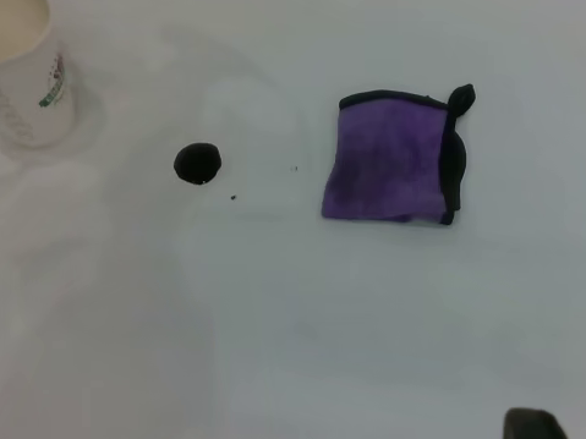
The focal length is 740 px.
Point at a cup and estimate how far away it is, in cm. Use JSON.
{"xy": [17, 72], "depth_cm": 53.6}
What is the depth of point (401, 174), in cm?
57.7
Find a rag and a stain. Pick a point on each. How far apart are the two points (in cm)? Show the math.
Rag: at (389, 176), depth ≈ 57.8 cm
Stain: at (197, 163), depth ≈ 61.0 cm
Offset across the image ≈ 15.7 cm
Depth offset = 61.0 − 57.8 = 3.2 cm
Distance = √(offset across the image² + depth offset²) = √(15.7² + 3.2²) = 16.0 cm
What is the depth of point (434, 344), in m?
0.517
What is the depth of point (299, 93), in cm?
64.5
